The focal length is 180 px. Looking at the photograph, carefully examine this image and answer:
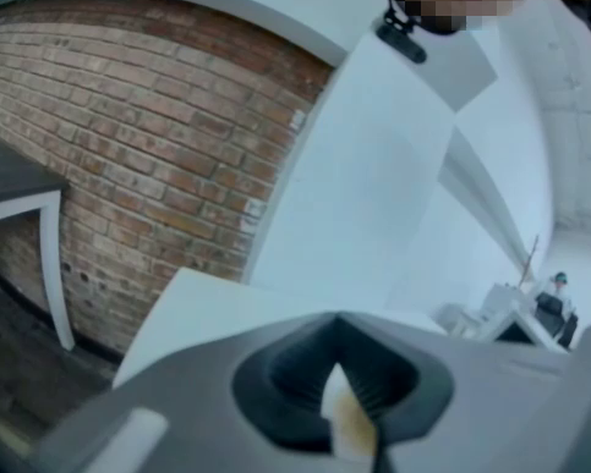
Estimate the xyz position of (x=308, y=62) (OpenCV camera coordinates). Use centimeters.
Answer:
(1.6, -54.7, 44.3)

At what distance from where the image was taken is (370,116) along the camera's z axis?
0.356 meters

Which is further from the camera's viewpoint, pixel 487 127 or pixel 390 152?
pixel 487 127

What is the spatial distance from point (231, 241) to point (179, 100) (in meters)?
0.445

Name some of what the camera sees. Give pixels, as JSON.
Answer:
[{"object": "scrubber shows", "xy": [345, 416]}, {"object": "brick wall", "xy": [126, 130]}]

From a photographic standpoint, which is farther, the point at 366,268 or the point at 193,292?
the point at 366,268

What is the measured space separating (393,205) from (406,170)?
0.349 feet

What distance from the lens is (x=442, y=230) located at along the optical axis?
770 millimetres

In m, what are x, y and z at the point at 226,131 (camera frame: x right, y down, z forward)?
(-0.206, -0.293, 0.478)

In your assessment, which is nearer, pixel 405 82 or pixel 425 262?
pixel 405 82

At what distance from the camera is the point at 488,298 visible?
771mm

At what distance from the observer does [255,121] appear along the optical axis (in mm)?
483

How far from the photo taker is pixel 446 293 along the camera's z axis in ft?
3.148

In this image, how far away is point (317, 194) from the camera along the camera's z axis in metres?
0.392

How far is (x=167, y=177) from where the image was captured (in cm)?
48.3

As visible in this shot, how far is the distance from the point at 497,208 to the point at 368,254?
1.186 metres

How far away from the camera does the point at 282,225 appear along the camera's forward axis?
398mm

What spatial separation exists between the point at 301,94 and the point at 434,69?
16.21 inches
